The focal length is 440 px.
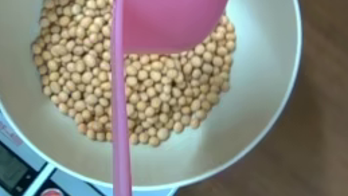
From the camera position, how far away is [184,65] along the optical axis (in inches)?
10.86

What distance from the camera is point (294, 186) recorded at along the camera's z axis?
0.327 meters

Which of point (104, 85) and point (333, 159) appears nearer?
point (104, 85)

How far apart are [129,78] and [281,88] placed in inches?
3.55

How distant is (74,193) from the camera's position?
0.958 feet

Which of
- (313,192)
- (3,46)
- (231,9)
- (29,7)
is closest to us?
(3,46)

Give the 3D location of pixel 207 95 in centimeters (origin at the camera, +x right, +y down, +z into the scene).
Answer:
(2.1, -0.2, 28.1)

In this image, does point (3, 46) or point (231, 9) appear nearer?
point (3, 46)

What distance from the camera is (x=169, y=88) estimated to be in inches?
10.75

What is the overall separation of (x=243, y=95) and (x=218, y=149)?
41 millimetres

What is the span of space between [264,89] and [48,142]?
0.400 ft

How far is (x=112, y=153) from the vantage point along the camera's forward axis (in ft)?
0.833

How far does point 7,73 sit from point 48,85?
0.034 m

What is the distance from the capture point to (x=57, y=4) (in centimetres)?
26.9

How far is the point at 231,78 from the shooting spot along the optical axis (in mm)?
284

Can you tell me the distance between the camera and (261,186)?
12.77 inches

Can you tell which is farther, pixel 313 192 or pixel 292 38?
pixel 313 192

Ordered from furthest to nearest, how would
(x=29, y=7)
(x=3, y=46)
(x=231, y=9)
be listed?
(x=231, y=9) → (x=29, y=7) → (x=3, y=46)

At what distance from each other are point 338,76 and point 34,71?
0.726 ft

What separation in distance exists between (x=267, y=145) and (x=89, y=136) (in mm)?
136

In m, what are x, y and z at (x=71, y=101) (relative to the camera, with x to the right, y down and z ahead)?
(-0.063, 0.002, 0.263)

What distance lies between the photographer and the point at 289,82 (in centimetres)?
23.0

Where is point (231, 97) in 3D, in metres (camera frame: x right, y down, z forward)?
(0.035, -0.001, 0.276)
